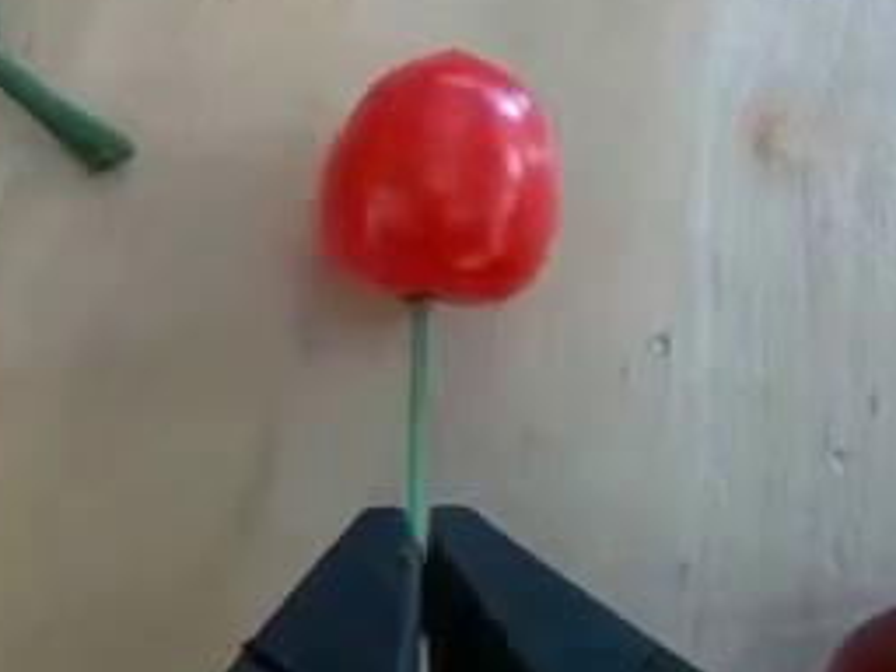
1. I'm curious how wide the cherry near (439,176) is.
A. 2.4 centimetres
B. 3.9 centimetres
A
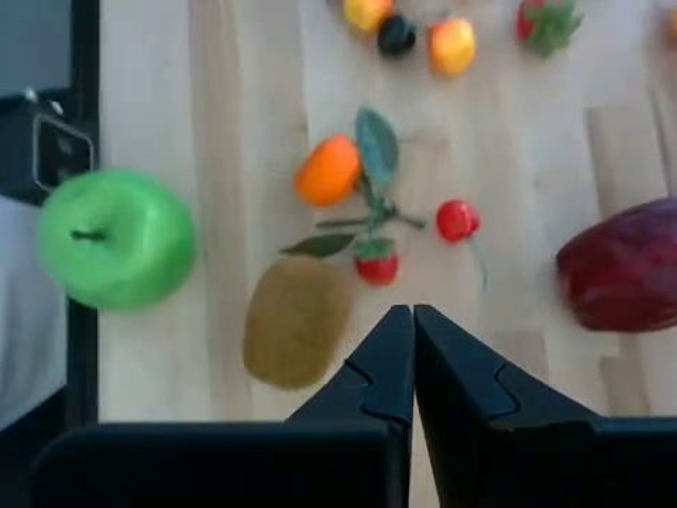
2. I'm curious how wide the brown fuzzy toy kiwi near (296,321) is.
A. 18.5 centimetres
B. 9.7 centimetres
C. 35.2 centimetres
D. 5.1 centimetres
D
